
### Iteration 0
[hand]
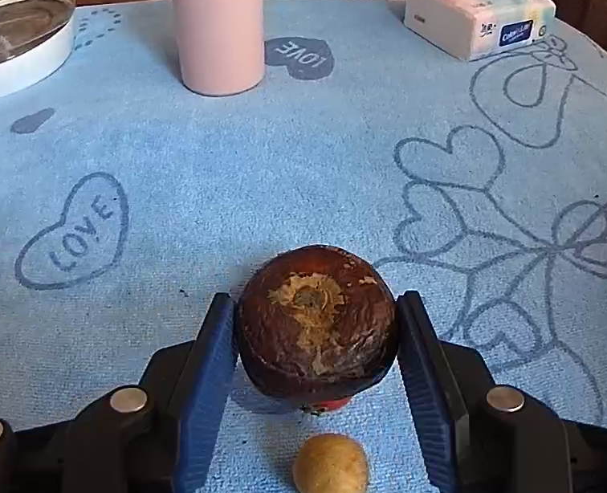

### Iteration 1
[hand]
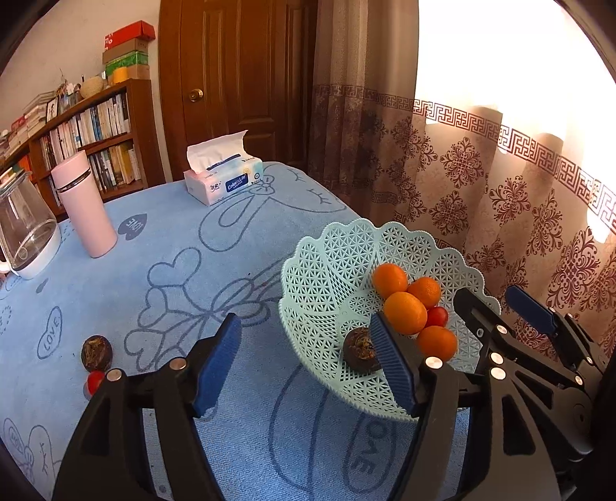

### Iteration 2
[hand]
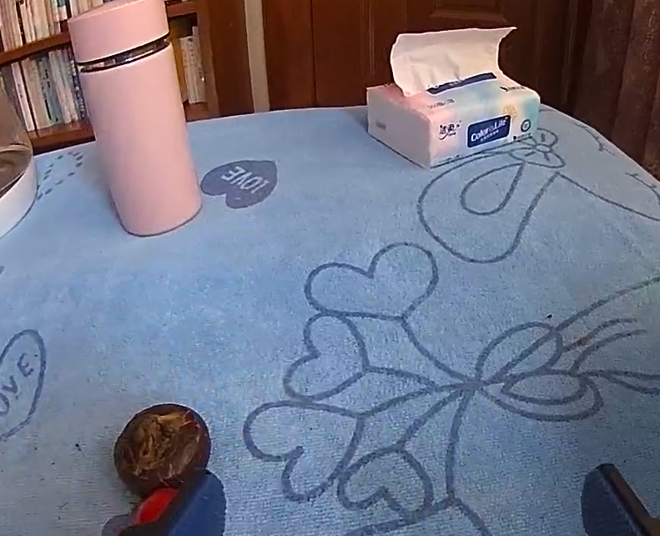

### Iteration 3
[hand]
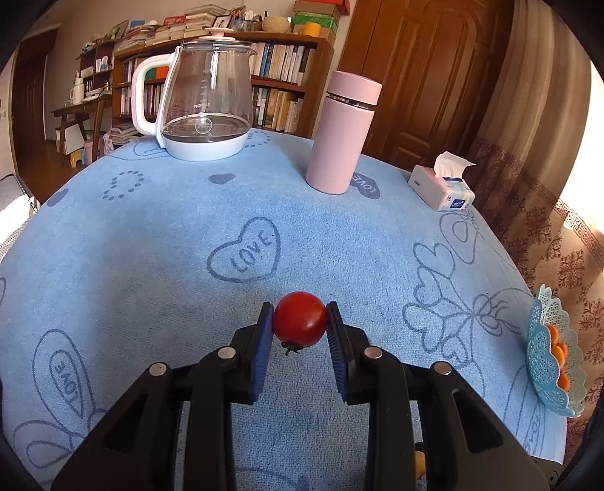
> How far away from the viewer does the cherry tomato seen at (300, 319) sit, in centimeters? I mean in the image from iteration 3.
Around 10.6 cm.
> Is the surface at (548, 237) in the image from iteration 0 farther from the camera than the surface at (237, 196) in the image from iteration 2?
No.

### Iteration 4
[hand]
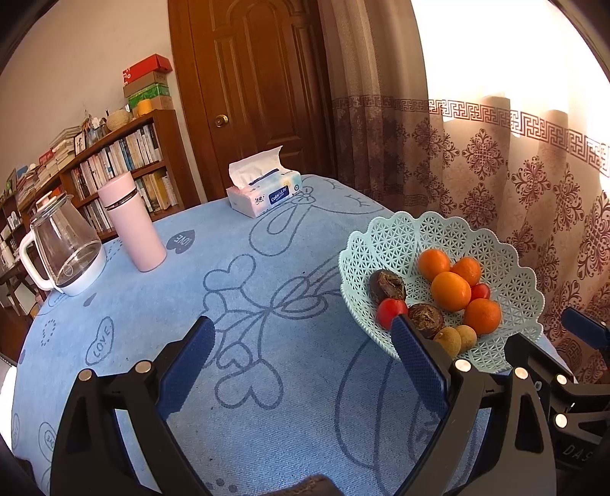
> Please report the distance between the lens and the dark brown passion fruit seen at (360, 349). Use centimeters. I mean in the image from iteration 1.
Around 17.1 cm.
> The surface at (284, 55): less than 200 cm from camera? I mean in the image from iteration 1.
Yes.
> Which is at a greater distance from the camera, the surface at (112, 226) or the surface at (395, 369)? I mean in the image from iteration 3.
The surface at (112, 226).
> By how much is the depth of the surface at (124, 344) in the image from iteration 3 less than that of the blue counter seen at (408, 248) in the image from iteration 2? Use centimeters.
19.2 cm.
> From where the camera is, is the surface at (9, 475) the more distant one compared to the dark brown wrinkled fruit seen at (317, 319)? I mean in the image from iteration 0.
No.
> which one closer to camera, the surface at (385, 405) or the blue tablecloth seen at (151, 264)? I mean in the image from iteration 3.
The surface at (385, 405).
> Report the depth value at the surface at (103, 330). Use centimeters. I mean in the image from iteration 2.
Around 26.8 cm.
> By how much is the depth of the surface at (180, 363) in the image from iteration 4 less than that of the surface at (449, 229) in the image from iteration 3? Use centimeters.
24.6 cm.
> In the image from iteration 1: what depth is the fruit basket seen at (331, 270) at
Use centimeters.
Around 24.2 cm.
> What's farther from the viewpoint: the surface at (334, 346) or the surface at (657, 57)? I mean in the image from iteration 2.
The surface at (657, 57).
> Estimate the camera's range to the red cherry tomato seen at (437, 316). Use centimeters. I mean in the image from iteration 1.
Around 19.9 cm.
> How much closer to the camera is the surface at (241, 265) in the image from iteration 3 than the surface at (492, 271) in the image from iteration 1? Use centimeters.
27.7 cm.
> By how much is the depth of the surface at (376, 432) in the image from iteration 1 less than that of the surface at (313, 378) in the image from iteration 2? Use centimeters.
9.5 cm.
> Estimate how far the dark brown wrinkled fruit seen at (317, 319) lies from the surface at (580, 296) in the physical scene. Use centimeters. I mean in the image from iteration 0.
Around 17.0 cm.
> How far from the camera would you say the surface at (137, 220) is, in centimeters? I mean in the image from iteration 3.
Around 18.5 cm.
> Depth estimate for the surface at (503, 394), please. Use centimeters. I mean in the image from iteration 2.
Around 21.5 cm.
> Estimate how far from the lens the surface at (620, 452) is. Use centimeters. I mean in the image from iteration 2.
Around 18.2 cm.
